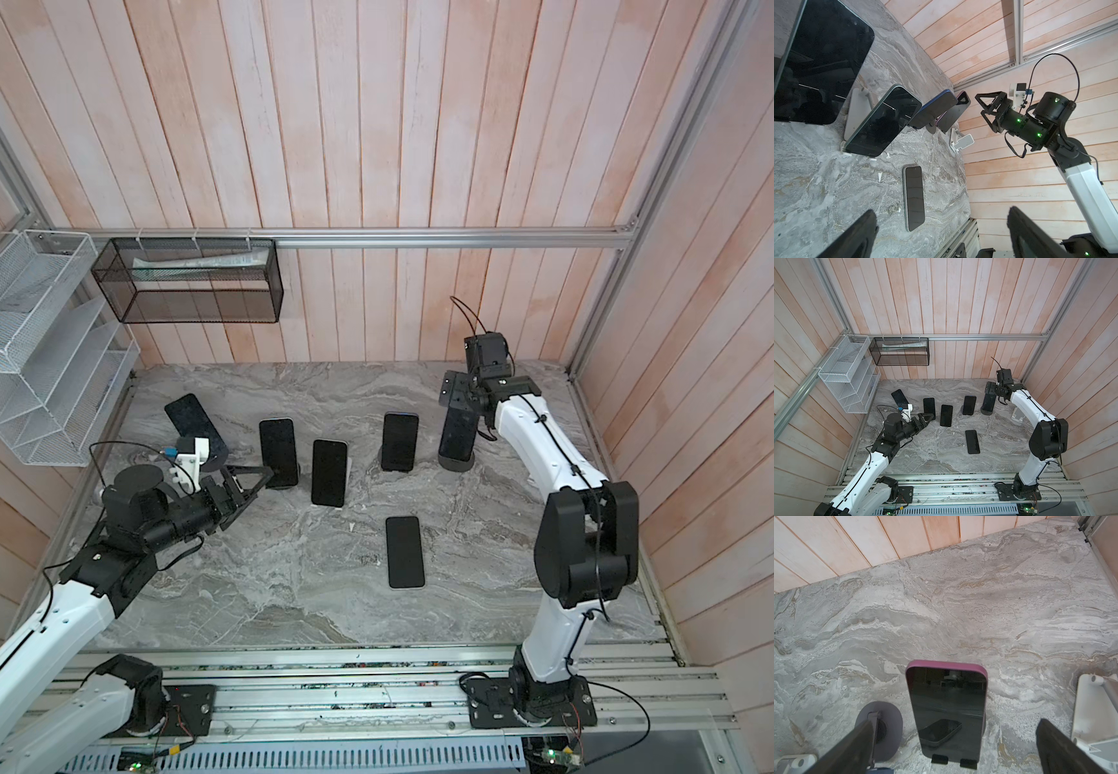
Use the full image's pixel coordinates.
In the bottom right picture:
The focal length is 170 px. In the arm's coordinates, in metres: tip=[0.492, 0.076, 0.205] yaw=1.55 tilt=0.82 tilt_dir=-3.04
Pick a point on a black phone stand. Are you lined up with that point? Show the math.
Black phone stand: at (941, 759)
Going straight down, the gripper lands at: (961, 715)
Gap right in the image ≈ -0.031 m
Gap up in the image ≈ -0.053 m
Image right, in the arm's axes = (cos(yaw), sin(yaw)) = (cos(1.55), sin(1.55)) = (0.021, 1.000)
Image up, in the arm's axes = (-sin(yaw), cos(yaw)) = (-1.000, 0.021)
Move = gap right × image right + gap up × image up = -0.031 × (0.021, 1.000) + (-0.053) × (-1.000, 0.021) = (0.052, -0.032) m
Target = tip + move = (0.492, 0.076) + (0.052, -0.032) = (0.544, 0.044) m
Length of the move = √(0.052² + (-0.032)²) = 0.061 m
Lined up (within 0.02 m)? 0.061 ≥ 0.02, so no
